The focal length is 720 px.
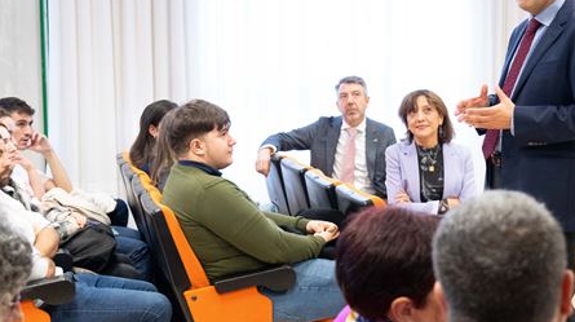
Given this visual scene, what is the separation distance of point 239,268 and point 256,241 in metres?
0.12

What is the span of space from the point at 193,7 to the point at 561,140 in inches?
116

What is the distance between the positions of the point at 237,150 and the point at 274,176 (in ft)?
2.71

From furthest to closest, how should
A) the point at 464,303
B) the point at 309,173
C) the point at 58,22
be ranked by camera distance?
1. the point at 58,22
2. the point at 309,173
3. the point at 464,303

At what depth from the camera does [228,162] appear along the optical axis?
2.59 m

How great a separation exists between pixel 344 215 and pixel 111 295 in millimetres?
1008

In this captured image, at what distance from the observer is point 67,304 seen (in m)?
2.25

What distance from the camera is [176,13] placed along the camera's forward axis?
14.6ft

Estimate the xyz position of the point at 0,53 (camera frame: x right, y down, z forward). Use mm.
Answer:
(-1686, -630, 4176)

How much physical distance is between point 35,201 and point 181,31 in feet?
5.95

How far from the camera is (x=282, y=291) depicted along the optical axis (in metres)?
2.40

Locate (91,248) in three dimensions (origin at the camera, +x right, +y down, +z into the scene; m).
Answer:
(-0.74, 0.33, 2.71)

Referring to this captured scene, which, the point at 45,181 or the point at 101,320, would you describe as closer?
the point at 101,320

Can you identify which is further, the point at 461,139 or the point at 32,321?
the point at 461,139

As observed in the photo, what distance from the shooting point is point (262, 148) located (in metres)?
3.96

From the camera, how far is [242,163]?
15.4 ft

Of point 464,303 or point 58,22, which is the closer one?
point 464,303

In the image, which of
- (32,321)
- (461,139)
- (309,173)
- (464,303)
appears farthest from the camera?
(461,139)

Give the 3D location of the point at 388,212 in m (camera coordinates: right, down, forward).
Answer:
(0.19, 0.10, 1.35)

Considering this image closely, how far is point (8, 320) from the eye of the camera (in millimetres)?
1177

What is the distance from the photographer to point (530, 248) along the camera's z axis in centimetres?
87

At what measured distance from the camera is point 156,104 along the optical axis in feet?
11.6

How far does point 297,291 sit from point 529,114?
943 millimetres
